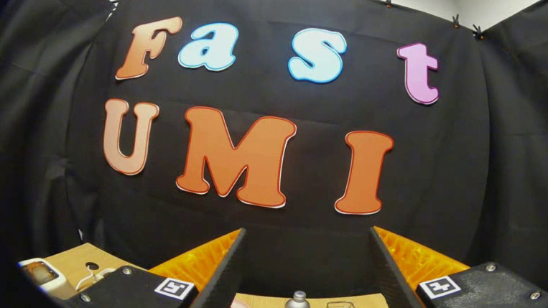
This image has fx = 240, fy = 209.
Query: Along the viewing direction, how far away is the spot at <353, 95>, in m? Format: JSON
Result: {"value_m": 0.719}
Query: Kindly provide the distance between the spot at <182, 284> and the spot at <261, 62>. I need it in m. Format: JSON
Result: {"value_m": 0.802}
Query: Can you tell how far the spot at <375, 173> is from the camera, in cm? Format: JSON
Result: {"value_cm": 68.3}
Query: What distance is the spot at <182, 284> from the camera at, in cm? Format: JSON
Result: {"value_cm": 7.8}
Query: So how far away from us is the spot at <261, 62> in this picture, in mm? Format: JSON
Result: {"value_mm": 761}
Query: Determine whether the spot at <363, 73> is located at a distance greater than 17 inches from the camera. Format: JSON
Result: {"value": true}
